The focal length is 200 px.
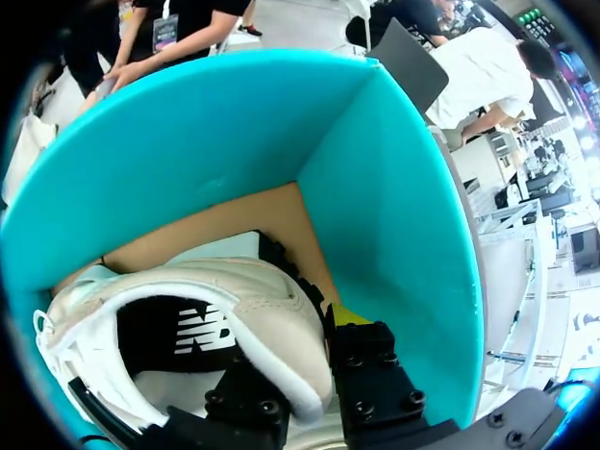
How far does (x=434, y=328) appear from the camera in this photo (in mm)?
77

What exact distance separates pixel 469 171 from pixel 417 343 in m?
2.031

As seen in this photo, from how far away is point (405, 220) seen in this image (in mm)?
80

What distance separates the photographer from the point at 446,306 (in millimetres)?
68

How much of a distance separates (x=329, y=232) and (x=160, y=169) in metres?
0.124

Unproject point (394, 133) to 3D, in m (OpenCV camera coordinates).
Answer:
(0.037, -0.037, 0.068)

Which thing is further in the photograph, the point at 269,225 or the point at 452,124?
the point at 452,124

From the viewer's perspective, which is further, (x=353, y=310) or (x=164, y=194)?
(x=353, y=310)

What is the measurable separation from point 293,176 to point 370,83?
110mm

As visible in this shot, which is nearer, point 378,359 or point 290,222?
point 378,359

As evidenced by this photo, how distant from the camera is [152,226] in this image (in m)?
0.134

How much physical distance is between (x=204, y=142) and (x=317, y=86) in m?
0.052

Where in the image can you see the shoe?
[249, 307]

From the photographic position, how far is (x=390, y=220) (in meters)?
0.089

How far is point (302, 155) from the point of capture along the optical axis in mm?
131

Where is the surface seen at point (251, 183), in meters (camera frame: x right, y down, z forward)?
(-0.036, -0.031, 0.146)

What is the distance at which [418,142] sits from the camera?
6.0 centimetres

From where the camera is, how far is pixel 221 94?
5.4 centimetres
